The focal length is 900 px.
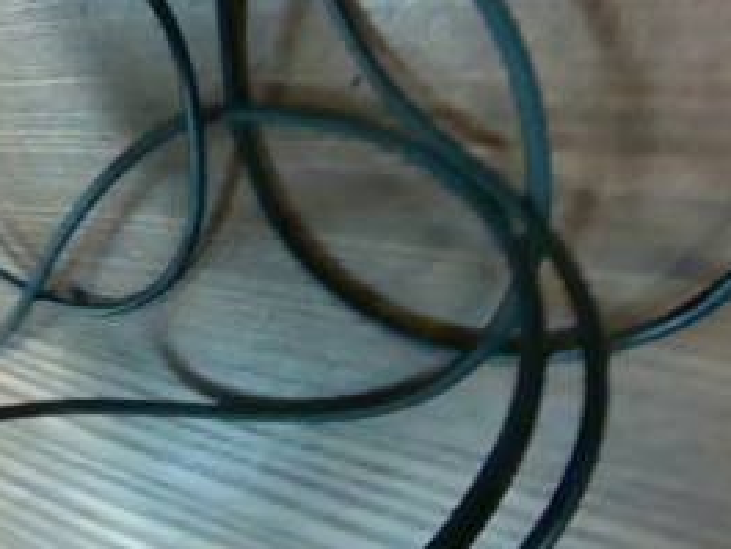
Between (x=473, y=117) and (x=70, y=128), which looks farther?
(x=70, y=128)

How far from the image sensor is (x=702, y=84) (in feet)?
0.511

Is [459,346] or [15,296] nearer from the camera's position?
[459,346]

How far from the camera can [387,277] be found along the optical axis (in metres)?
0.190

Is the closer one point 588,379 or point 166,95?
point 588,379

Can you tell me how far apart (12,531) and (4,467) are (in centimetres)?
2.3

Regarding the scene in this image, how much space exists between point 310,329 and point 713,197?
8.3 centimetres

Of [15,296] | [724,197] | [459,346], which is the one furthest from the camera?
[15,296]

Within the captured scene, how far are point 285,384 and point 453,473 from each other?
0.042 metres

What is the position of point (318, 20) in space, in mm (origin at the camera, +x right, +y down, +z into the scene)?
(-10, -52, 184)

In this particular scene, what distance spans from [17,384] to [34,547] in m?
0.057

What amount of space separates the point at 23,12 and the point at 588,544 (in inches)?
7.18

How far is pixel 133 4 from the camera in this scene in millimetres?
205

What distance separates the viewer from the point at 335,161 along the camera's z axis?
19.0 cm

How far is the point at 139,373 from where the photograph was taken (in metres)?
0.233

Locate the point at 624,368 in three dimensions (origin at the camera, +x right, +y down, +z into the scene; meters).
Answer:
(0.044, 0.017, 0.172)

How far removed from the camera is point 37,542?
0.274 m

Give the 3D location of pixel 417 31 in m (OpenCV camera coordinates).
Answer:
(0.009, -0.046, 0.175)

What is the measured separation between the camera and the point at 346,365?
0.200 metres

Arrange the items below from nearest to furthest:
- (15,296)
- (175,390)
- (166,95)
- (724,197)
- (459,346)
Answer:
(724,197), (459,346), (166,95), (175,390), (15,296)

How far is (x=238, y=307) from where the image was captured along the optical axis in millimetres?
211

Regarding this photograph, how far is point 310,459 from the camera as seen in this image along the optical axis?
211 millimetres

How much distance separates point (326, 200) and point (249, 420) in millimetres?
59
